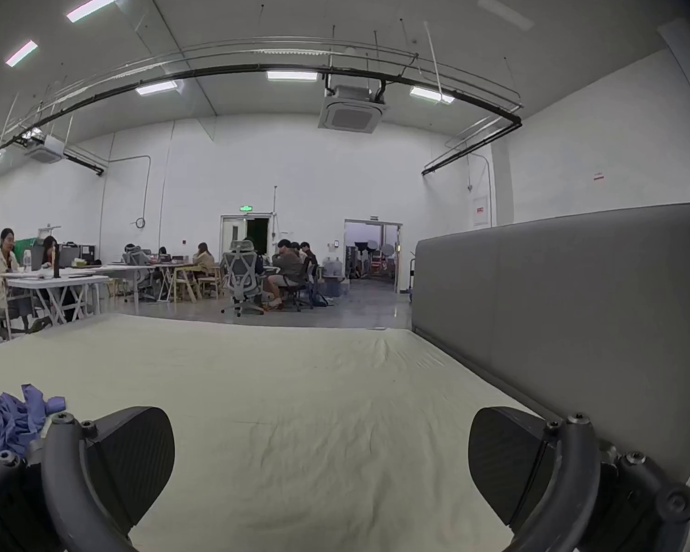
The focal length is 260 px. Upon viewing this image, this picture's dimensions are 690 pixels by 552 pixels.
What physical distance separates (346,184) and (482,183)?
4257mm

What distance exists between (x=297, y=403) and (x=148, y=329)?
101.7 centimetres

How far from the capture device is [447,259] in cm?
111.3

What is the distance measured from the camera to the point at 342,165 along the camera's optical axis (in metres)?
7.222

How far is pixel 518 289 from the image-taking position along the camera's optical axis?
0.676 meters

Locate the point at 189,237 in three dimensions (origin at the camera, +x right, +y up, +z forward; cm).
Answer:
(-440.7, 114.1, 652.3)

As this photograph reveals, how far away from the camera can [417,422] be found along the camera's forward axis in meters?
0.553

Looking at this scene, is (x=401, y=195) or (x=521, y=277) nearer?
(x=521, y=277)

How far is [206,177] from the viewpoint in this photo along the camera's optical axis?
21.327 feet

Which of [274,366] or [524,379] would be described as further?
[274,366]

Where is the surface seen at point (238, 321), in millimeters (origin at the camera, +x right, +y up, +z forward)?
(-1511, -645, 3503)

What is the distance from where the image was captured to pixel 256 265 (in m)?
3.833

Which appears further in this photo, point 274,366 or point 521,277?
point 274,366

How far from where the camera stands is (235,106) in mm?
6097

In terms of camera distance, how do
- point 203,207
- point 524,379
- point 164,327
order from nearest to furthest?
point 524,379, point 164,327, point 203,207

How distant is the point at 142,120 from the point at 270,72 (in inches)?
183.20

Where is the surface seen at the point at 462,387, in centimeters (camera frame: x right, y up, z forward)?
(37.4, -34.6, 72.8)

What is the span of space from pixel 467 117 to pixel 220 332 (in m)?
8.199

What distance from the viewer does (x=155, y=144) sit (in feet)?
19.852

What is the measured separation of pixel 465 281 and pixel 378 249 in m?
6.901

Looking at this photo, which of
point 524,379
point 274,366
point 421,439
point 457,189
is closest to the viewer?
point 421,439

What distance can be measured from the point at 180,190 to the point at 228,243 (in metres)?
2.235

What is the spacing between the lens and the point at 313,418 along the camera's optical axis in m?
0.561
